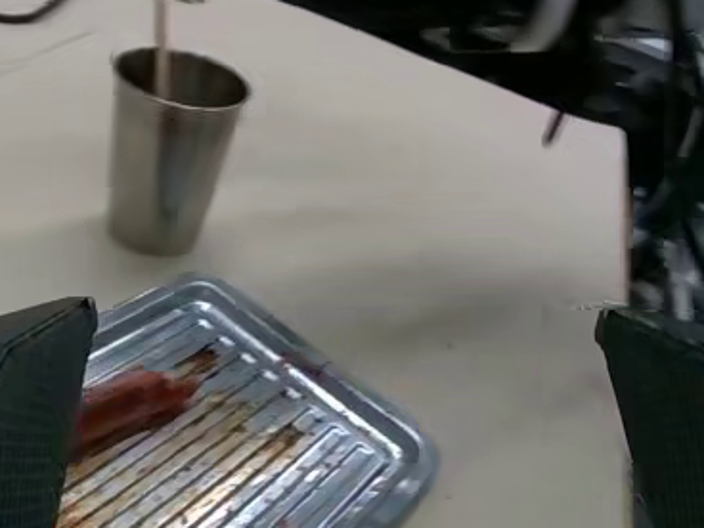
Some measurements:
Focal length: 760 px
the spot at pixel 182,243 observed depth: 38.4 centimeters
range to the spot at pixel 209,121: 33.9 centimeters
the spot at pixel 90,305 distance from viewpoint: 9.9 centimeters
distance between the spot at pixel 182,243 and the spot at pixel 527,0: 19.9 centimeters
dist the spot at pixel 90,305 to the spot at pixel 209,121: 25.2 centimeters
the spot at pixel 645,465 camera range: 9.1 centimeters
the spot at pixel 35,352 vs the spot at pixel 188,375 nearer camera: the spot at pixel 35,352
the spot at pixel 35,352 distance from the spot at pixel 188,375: 24.3 centimeters
